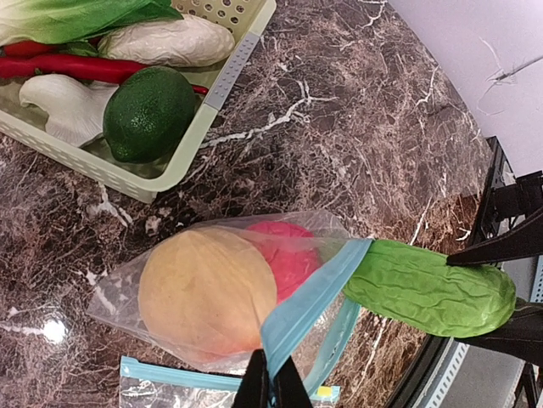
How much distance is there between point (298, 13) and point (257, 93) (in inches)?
6.70

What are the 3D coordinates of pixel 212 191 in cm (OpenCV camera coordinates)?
(-4.4, -1.2, 24.8)

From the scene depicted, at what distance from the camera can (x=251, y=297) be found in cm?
12.6

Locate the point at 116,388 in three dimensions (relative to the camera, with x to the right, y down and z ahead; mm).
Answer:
(-119, 148, 182)

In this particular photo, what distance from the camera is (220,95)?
0.17 m

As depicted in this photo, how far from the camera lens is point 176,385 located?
7.91 inches

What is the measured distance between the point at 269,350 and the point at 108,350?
0.589 ft

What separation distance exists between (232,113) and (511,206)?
1.702ft

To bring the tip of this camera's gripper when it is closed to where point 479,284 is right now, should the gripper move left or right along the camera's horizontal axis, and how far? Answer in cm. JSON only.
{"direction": "right", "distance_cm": 9.1}

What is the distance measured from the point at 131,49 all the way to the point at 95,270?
178mm

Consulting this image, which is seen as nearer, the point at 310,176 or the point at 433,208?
the point at 310,176

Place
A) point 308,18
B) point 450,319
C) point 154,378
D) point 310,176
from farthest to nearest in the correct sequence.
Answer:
point 308,18
point 310,176
point 154,378
point 450,319

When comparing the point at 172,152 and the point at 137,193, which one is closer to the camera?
the point at 137,193

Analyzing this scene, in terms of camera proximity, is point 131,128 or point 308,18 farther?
point 308,18

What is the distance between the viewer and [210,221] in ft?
0.79

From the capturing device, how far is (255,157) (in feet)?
0.89

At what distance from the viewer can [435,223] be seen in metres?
0.36

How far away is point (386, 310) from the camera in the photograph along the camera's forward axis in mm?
135

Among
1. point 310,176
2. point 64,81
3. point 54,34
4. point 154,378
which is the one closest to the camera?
point 54,34

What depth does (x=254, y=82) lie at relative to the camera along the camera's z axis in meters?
0.29

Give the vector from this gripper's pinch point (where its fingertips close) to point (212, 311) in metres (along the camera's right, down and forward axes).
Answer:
(-0.026, -0.006, 0.033)

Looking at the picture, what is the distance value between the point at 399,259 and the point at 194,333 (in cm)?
10.9

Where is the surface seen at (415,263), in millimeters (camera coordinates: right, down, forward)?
(75, 29, 130)

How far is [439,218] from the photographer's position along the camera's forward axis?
37.2cm

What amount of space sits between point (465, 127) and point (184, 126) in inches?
21.44

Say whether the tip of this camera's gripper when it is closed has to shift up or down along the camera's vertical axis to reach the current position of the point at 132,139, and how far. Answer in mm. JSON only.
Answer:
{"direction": "up", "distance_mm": 96}

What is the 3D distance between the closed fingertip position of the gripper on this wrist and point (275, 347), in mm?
18
